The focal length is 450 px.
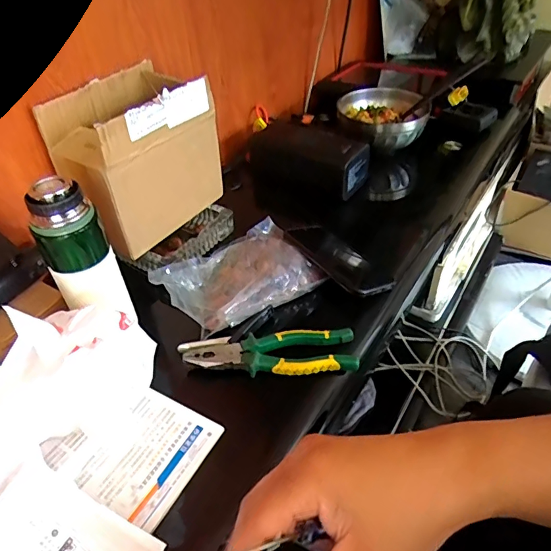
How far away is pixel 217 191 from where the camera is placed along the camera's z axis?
69.2 centimetres

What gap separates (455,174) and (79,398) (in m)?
0.926

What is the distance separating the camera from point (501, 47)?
1.067 meters

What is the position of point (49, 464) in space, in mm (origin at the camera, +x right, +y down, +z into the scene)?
(-213, 178, 428)

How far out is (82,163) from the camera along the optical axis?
1.754 ft

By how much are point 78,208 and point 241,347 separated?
22.6 centimetres

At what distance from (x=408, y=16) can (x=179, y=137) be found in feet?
3.245

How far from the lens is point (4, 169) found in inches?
21.11

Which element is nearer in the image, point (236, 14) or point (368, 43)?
point (236, 14)

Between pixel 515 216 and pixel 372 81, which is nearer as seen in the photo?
pixel 515 216

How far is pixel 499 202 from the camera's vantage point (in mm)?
1124

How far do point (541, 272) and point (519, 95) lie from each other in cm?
46.5

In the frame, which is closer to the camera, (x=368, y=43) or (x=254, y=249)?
(x=254, y=249)

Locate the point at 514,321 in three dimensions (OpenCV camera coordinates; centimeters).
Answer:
(52.1, 10.1, 98.7)

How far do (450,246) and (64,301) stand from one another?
2.380ft

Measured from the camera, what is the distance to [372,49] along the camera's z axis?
1225 millimetres

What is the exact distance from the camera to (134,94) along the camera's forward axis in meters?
0.632

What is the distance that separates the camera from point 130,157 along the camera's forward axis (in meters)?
0.539

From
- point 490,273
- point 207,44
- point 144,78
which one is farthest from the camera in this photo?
point 490,273

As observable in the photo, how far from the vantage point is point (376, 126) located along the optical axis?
0.829 metres

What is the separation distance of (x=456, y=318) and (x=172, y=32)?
0.775m

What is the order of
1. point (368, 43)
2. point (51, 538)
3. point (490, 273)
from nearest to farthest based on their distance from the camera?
point (51, 538) < point (490, 273) < point (368, 43)

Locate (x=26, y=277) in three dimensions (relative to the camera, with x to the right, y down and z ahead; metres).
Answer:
(-0.297, 0.002, 0.539)
